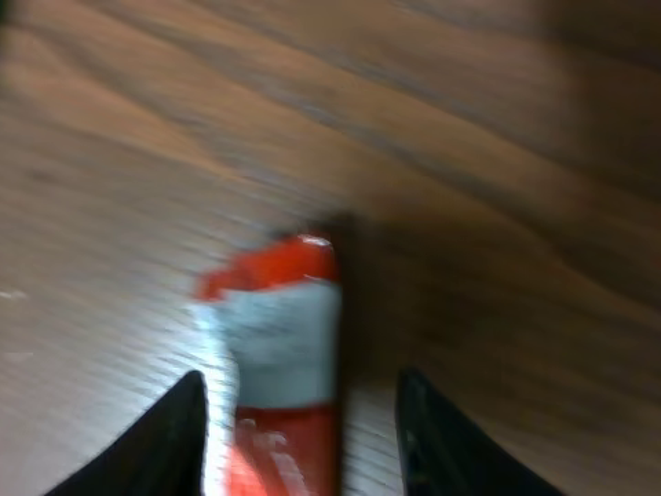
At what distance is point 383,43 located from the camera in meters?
0.108

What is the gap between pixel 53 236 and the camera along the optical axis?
121 mm

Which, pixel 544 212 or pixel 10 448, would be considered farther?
pixel 10 448

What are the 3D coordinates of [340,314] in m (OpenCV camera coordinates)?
(0.002, 0.017, 0.111)

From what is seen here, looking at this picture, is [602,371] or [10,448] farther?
[10,448]

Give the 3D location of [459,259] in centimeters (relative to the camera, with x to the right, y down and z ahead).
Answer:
(3.0, 0.3, 10.8)

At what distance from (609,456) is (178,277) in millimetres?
111

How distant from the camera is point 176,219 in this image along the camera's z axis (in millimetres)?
116

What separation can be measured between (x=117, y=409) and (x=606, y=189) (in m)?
0.135

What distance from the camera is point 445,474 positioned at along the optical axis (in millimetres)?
67

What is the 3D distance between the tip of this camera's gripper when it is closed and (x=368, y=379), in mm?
24

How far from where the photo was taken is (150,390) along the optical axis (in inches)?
4.68

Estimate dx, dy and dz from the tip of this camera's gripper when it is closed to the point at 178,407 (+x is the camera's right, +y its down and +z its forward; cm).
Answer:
(-1.8, -0.7, -2.0)

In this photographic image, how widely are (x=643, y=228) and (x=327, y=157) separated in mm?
72

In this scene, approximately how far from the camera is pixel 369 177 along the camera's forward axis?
0.110 metres

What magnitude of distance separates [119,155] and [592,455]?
0.138 meters

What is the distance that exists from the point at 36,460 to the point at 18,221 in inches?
2.79

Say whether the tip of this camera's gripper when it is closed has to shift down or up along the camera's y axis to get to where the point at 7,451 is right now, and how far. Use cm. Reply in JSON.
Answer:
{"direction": "down", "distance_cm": 2.7}

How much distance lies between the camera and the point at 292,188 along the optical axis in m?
0.112

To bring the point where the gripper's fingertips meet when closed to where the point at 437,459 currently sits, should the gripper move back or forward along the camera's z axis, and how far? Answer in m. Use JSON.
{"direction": "back", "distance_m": 0.024}

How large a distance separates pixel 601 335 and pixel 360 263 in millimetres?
56

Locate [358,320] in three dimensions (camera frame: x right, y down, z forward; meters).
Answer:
(0.007, 0.018, 0.111)

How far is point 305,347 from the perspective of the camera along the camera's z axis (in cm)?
9.2

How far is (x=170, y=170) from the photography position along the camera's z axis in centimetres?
11.6
